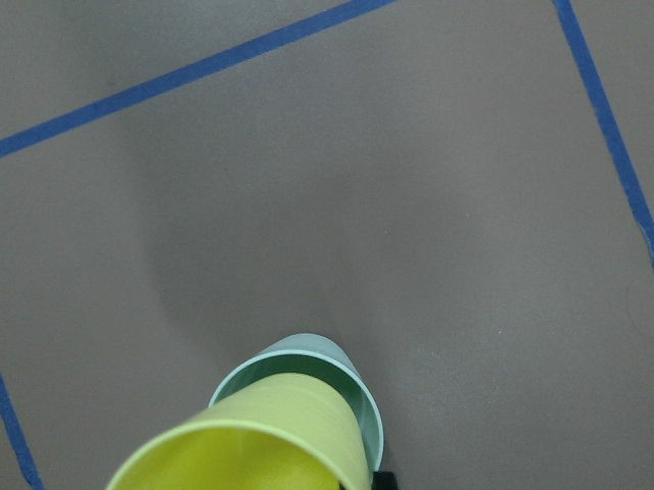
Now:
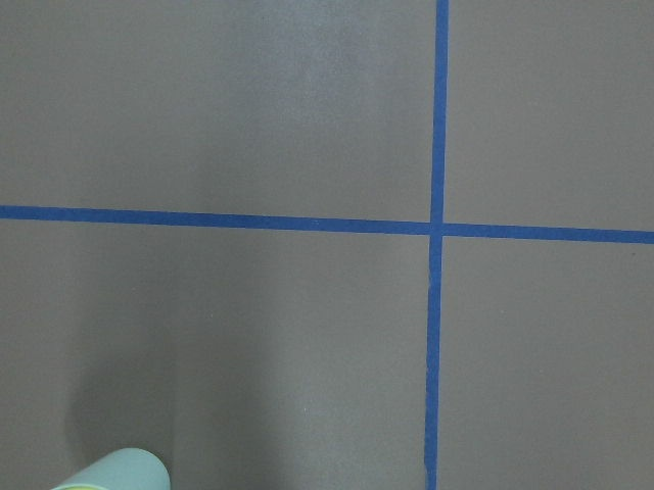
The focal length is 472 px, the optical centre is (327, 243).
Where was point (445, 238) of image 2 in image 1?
out of view
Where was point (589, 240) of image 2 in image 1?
out of view
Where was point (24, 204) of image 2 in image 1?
[49, 118]
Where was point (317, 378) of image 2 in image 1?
[466, 173]
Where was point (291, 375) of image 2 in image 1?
[435, 182]
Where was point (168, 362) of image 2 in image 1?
[287, 227]
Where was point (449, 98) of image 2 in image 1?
out of view
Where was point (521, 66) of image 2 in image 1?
out of view
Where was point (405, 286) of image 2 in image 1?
[526, 22]
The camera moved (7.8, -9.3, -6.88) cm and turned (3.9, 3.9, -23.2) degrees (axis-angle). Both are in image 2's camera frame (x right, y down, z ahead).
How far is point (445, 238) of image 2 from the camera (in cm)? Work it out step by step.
Match in image 1: out of view, so can't triangulate
Depth by eye ≈ 36.9 cm
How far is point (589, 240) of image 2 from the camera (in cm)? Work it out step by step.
Match in image 1: out of view, so can't triangulate
Depth by eye ≈ 37.5 cm
